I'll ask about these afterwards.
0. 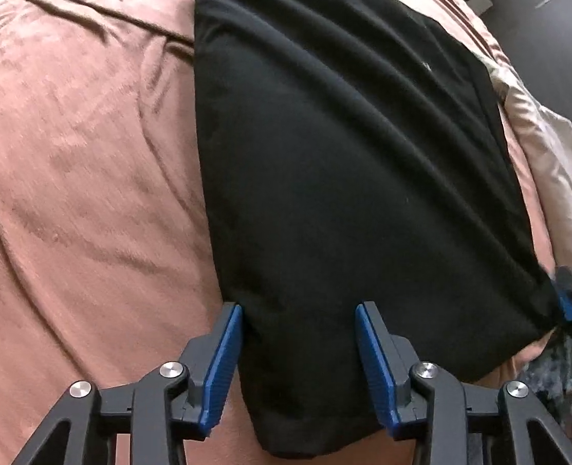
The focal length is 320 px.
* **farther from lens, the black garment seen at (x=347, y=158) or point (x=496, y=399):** black garment seen at (x=347, y=158)
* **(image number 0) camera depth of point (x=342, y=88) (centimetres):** 14.0
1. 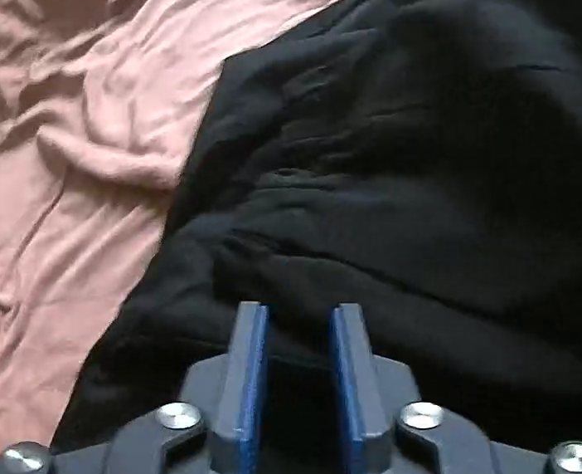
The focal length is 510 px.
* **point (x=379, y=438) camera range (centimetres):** 7.5
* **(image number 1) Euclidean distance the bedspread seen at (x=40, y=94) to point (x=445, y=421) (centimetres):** 62.9
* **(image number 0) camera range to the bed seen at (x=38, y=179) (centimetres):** 12.0
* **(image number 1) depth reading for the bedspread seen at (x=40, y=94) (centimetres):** 57.1
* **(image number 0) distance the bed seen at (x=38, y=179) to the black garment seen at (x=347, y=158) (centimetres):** 15.2
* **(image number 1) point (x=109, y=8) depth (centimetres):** 58.4
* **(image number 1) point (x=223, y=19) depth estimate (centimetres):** 44.7
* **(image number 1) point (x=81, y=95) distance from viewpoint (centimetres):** 50.5
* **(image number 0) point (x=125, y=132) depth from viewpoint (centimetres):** 14.6
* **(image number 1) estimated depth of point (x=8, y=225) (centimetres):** 40.7
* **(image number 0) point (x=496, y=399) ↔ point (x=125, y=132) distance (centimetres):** 19.3
